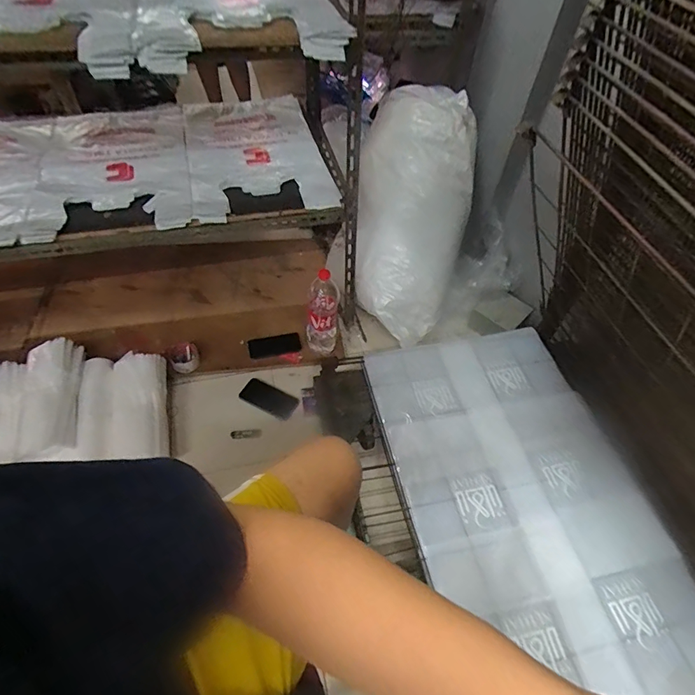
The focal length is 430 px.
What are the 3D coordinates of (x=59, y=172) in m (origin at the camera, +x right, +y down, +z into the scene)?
(-0.703, -0.426, 1.042)

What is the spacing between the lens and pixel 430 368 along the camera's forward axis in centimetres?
107.8

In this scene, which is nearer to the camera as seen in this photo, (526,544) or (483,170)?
(526,544)

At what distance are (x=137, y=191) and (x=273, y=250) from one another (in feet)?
1.907

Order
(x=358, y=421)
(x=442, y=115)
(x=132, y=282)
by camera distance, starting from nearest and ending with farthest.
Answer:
(x=358, y=421) → (x=442, y=115) → (x=132, y=282)

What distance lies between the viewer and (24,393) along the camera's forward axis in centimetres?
109.1

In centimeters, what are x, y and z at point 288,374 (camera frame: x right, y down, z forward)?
(-17.9, 8.2, 129.6)

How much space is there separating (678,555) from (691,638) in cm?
14.2

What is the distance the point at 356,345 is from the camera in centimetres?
140.8

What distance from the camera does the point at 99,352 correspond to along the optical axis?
125.2 cm

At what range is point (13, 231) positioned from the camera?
898 millimetres

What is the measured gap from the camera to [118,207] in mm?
1001

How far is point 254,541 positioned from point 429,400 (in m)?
0.787

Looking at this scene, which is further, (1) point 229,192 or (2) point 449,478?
(1) point 229,192

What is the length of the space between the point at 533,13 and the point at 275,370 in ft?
3.979

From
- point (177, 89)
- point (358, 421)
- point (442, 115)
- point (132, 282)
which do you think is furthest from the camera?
point (177, 89)

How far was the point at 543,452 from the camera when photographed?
97.9cm

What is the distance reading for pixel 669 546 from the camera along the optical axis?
0.852 m

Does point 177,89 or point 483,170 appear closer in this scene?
point 483,170

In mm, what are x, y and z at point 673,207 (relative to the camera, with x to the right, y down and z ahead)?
(446, -191, 583)

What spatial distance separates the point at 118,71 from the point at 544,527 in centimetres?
115.2

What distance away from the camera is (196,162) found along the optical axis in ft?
3.560

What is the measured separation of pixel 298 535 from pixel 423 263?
1045 mm
